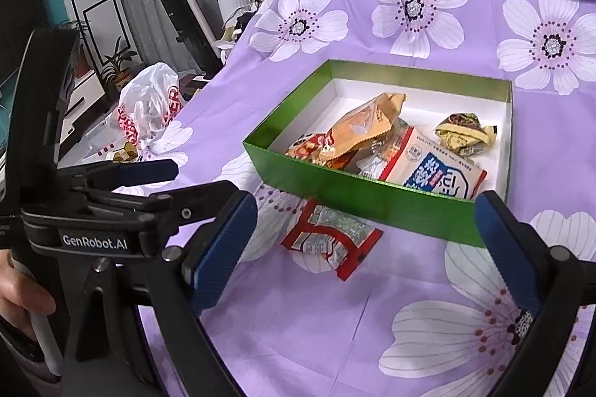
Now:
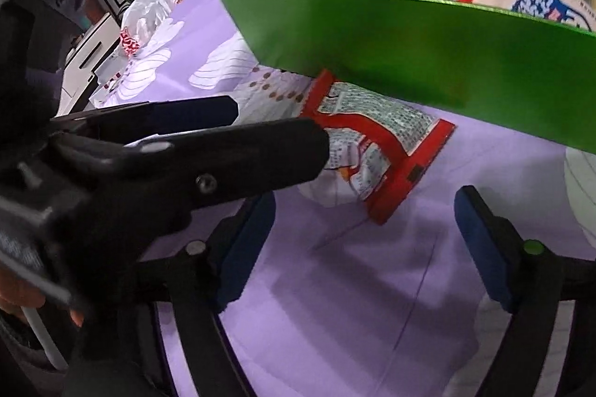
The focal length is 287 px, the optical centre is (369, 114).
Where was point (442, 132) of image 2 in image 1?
[375, 235]
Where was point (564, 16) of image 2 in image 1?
[445, 173]
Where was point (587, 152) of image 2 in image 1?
[462, 244]
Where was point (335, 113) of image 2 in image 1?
[317, 225]
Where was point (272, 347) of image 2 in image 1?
[288, 345]
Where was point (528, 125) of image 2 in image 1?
[423, 231]
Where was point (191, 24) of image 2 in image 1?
[200, 134]
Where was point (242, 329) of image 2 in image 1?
[270, 338]
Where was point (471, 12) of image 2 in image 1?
[385, 185]
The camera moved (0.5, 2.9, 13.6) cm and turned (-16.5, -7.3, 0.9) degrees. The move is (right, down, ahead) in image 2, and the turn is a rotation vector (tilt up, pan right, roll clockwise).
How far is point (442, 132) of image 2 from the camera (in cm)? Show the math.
In image 1: (375, 235)
Lens distortion: too large to triangulate
Depth ≈ 14.6 cm
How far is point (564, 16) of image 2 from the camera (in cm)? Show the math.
In image 1: (445, 173)
Lens distortion: too large to triangulate
Depth ≈ 11.4 cm
